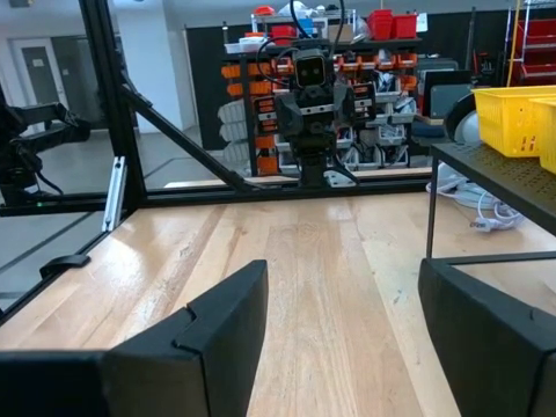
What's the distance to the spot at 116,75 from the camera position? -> 27.5 inches
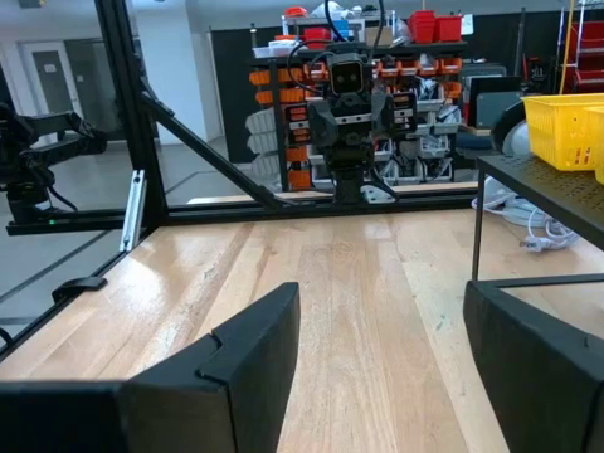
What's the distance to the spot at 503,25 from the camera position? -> 162.6 inches
